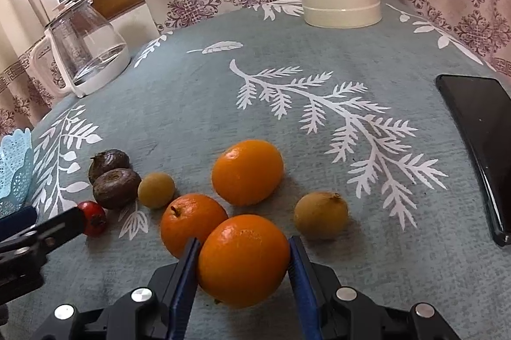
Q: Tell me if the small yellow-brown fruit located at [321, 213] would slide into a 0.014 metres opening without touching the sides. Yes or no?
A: No
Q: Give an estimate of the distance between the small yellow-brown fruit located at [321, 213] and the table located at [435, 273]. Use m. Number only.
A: 0.070
